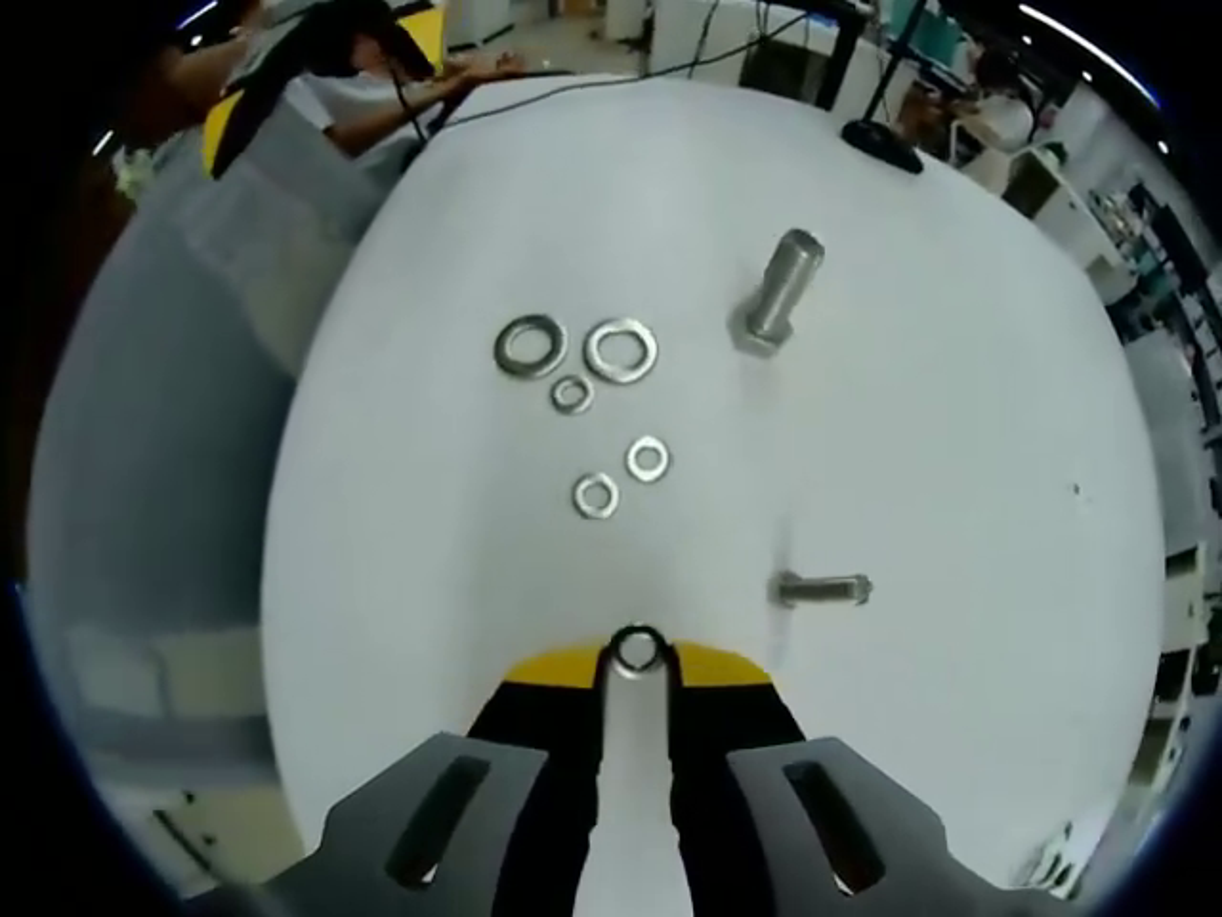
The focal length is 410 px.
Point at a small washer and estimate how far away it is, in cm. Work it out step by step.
Position in the image: (646, 444)
Opposite edges: (632, 475), (664, 443)
Span in pixels = sqrt((664 - 632)**2 + (475 - 443)**2) = 45 px
True span ~ 2.0 cm
Depth = focal length * true span / span in pixels = 410 * 2.0 / 45 = 18.2 cm
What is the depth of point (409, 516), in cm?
16.0
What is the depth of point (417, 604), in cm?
15.0
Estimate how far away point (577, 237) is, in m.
0.20
